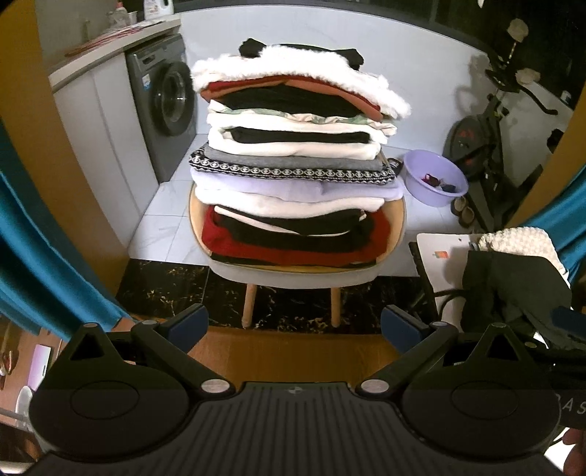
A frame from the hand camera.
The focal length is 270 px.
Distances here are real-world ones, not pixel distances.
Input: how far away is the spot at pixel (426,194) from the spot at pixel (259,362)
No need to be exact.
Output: 130 centimeters.
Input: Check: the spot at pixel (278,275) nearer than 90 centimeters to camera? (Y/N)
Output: Y.
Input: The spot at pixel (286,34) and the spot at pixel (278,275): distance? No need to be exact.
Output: 153 centimeters.
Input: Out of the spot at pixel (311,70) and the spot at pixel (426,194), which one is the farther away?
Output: The spot at pixel (426,194).
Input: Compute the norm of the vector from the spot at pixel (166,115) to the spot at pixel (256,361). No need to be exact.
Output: 130 centimeters.
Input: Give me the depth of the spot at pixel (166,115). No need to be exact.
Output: 127 centimeters.
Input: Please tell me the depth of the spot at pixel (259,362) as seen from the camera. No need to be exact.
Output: 90 centimeters.
